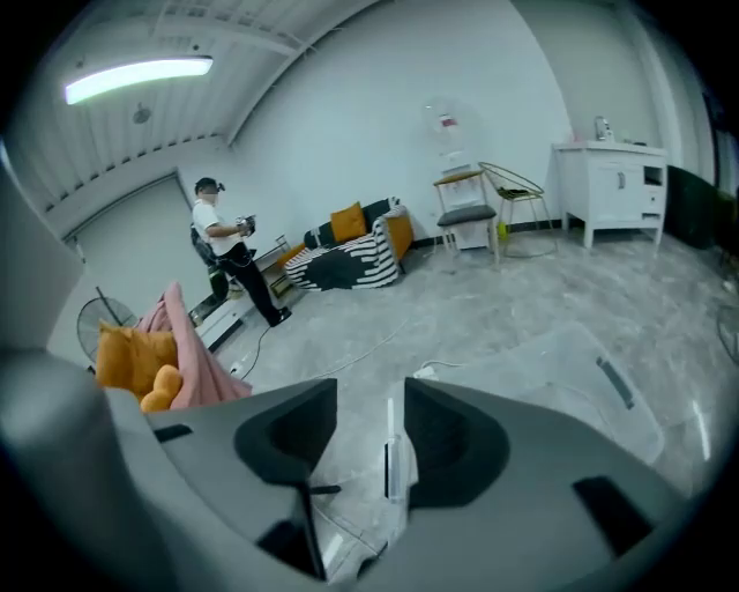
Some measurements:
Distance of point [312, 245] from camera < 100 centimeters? no
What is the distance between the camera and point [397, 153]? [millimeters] 1415 millimeters
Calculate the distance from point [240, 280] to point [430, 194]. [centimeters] 204 centimeters
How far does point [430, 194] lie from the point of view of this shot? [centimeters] 155 centimeters
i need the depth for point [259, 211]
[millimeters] 2455 millimeters
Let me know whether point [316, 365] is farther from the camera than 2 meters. no
